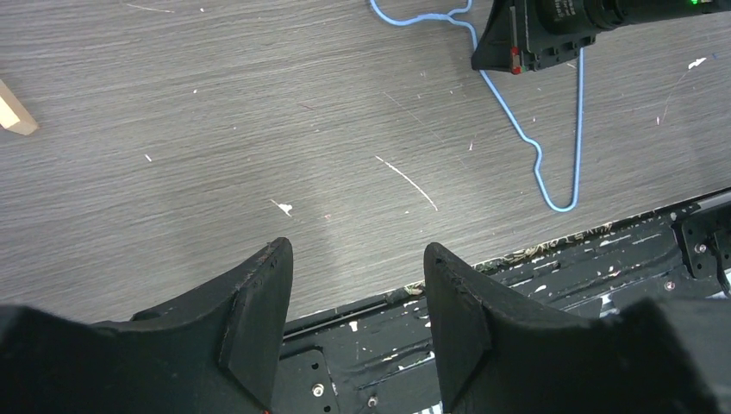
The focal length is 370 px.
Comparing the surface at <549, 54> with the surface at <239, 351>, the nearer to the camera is the surface at <239, 351>.
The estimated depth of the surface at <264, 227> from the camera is 13.0 inches.
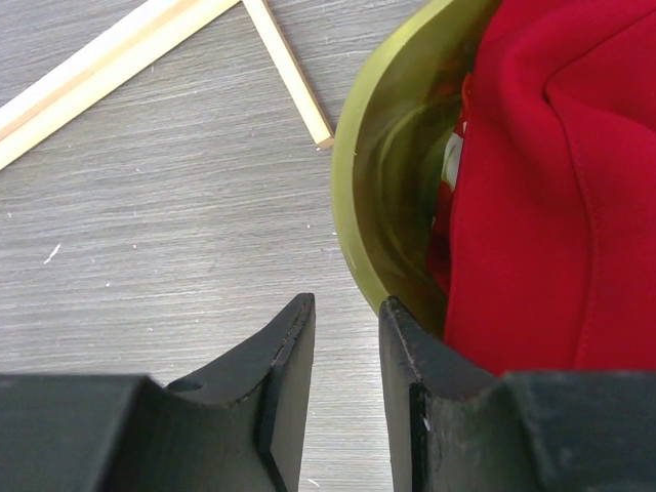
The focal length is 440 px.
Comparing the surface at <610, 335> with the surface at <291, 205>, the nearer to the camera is the surface at <610, 335>.
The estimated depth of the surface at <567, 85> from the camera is 5.0 inches.
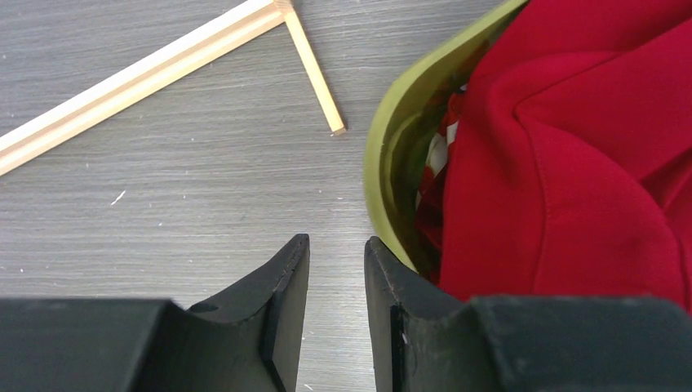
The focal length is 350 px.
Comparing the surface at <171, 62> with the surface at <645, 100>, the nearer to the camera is the surface at <645, 100>.
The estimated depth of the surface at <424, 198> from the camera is 9.6 inches.
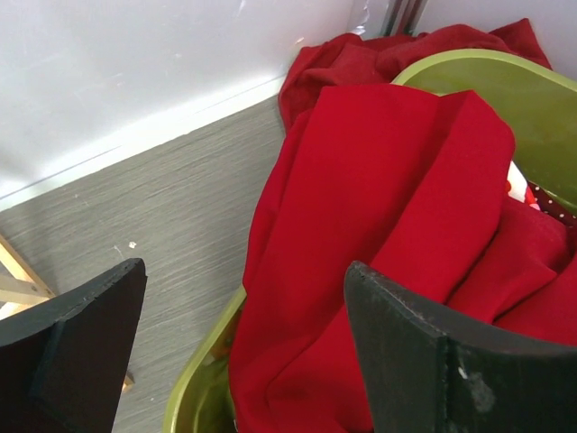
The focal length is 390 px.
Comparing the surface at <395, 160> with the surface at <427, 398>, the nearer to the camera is the surface at <427, 398>.
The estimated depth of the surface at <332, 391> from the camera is 8.4 inches.
